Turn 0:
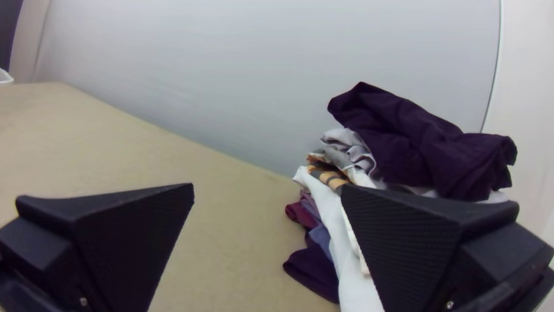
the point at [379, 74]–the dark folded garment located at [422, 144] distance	40.6 cm
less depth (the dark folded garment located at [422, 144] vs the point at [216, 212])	the dark folded garment located at [422, 144]
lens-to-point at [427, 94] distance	54.6 cm
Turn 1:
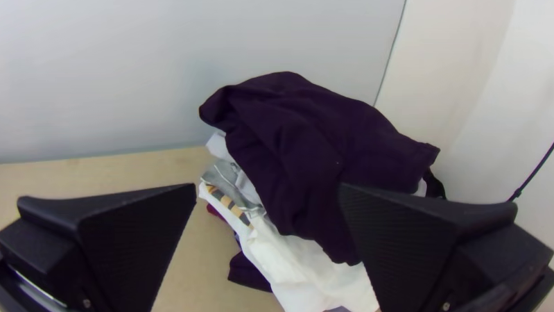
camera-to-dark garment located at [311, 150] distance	24.0 cm
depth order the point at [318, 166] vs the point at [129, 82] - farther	the point at [129, 82]
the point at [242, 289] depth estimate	33.6 cm
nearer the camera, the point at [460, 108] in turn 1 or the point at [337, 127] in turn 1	the point at [337, 127] in turn 1
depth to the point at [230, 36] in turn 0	55.9 cm
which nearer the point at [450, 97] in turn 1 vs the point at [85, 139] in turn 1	the point at [85, 139] in turn 1
